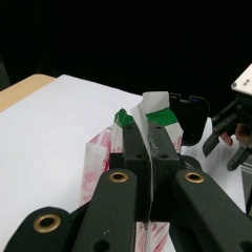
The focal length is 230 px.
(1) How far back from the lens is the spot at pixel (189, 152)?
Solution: 46.1 cm.
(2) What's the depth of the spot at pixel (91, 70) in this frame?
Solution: 157.4 cm.
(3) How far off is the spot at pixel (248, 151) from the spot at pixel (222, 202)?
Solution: 34.8 cm.
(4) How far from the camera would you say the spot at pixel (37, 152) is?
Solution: 40.7 cm.
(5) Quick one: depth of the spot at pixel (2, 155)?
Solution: 39.1 cm.
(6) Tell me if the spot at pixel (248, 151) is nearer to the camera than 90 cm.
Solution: Yes.
